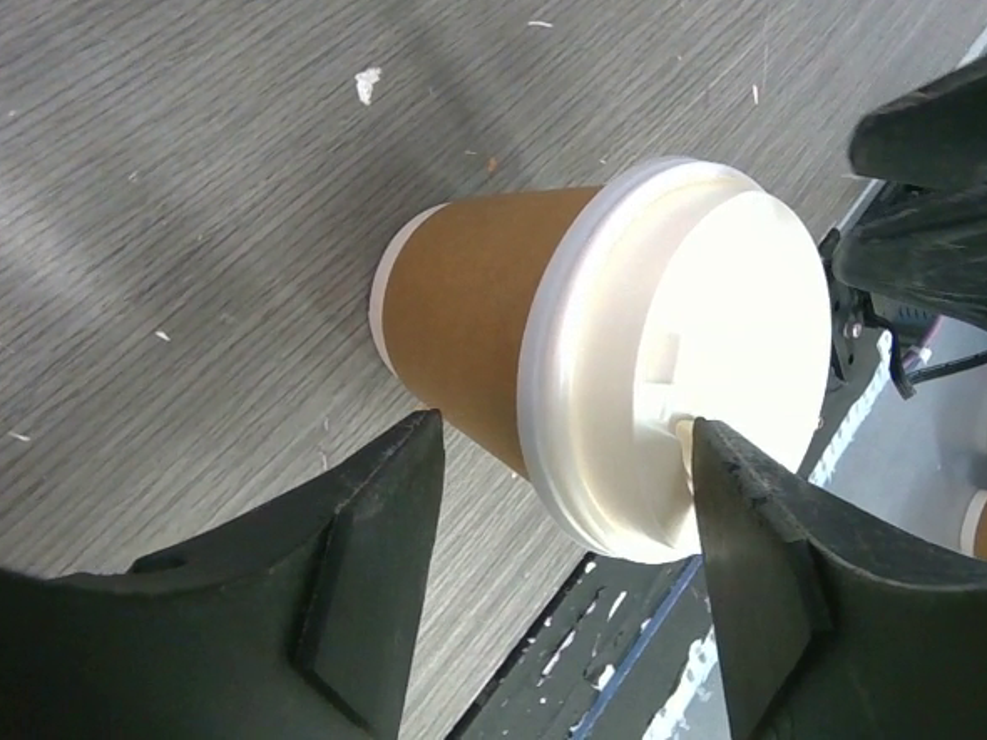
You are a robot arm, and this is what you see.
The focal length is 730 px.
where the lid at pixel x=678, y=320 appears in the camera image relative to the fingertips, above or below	above
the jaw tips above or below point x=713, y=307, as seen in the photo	below
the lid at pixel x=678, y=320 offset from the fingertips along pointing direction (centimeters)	0.5
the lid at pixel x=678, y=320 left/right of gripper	right
